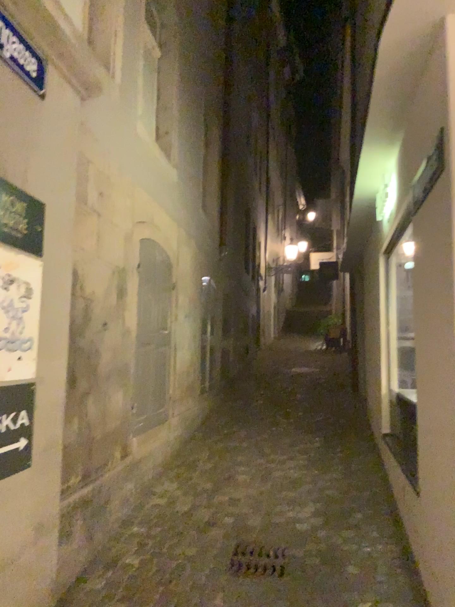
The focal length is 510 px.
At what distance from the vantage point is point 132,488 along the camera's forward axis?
429cm

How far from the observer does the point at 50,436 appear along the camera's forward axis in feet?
8.72

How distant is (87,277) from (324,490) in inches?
110

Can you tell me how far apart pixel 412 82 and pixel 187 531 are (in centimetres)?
330

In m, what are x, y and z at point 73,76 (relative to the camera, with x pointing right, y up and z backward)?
(-0.85, 1.23, -2.83)

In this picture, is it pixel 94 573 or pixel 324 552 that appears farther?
pixel 324 552

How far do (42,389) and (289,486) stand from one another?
9.28 feet

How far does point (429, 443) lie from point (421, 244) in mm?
1052

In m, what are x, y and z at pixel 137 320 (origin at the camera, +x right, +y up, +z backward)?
(-0.78, -0.20, -4.43)

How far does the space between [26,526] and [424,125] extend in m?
2.80

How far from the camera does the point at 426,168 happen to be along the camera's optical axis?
2.59 metres

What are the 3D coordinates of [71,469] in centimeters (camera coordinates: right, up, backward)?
(-95, -105, -311)

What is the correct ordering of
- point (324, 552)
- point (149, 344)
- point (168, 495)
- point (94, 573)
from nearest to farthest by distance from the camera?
point (94, 573), point (324, 552), point (168, 495), point (149, 344)

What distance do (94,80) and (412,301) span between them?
7.55ft

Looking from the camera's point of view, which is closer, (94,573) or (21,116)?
(21,116)

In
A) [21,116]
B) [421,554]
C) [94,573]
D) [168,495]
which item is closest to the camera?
[21,116]

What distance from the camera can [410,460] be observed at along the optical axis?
11.9 feet

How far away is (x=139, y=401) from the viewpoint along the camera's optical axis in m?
4.61

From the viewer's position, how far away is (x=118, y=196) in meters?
3.97

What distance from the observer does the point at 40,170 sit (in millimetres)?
2535

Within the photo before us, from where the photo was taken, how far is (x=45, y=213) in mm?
2592

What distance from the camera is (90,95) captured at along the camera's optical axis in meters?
3.08

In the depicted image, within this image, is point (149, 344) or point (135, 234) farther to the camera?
point (149, 344)
